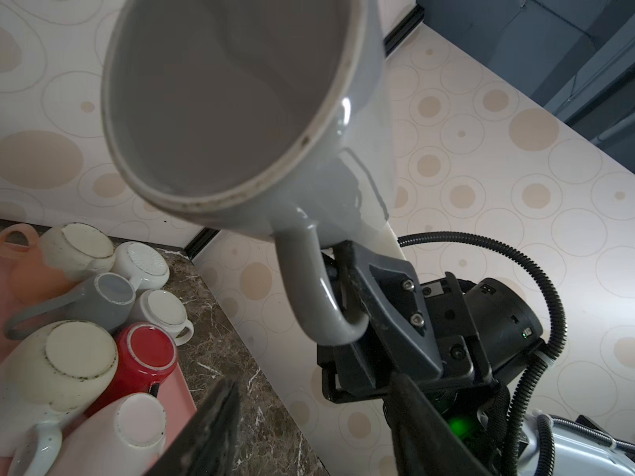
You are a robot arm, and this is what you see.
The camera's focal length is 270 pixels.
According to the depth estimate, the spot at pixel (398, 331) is 5.0 inches from the camera.
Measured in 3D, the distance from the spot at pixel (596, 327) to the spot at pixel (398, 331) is 29.1 inches.
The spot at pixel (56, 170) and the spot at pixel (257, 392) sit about 21.7 inches from each other.
